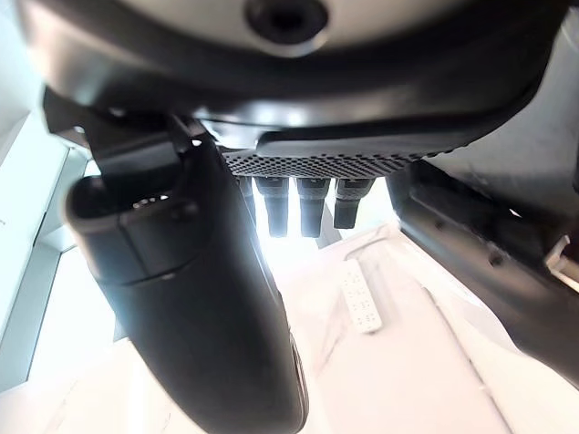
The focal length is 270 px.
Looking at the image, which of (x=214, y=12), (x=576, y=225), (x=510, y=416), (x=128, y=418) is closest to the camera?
(x=214, y=12)

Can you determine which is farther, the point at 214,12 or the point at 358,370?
the point at 358,370

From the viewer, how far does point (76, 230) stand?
0.049 metres

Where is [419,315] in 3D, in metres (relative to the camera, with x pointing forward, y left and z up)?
(0.599, -0.286, -0.216)

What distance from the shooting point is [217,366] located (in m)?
0.063

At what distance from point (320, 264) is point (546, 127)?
2.174ft

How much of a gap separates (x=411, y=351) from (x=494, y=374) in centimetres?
14.3

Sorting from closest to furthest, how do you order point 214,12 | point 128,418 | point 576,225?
point 214,12 → point 576,225 → point 128,418

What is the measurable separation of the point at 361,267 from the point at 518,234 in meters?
0.578

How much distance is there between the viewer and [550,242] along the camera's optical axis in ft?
0.443

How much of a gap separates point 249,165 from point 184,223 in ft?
0.141

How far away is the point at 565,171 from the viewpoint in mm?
124

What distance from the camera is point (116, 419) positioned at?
74.0 cm

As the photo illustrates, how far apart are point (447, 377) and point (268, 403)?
2.018 ft

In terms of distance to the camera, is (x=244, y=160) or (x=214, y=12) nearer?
(x=214, y=12)

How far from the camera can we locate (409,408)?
532mm

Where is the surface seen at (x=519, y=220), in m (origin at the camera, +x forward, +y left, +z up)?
(0.153, -0.128, -0.002)

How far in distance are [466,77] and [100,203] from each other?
0.070m

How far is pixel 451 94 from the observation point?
4.9 cm

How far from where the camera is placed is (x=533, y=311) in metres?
0.148

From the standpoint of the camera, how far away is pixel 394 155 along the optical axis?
68mm

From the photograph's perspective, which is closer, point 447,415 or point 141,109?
point 141,109

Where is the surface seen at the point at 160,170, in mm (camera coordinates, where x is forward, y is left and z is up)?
(53, 25, 9)
